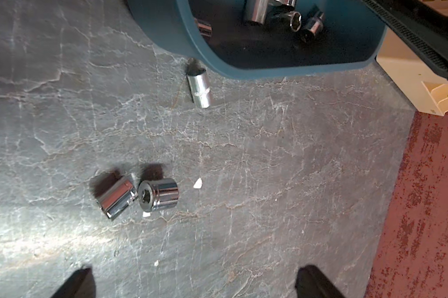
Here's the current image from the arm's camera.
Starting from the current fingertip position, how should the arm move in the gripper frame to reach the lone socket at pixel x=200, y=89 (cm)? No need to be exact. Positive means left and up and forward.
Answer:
0, 1, 13
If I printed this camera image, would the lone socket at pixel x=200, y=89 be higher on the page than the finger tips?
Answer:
yes
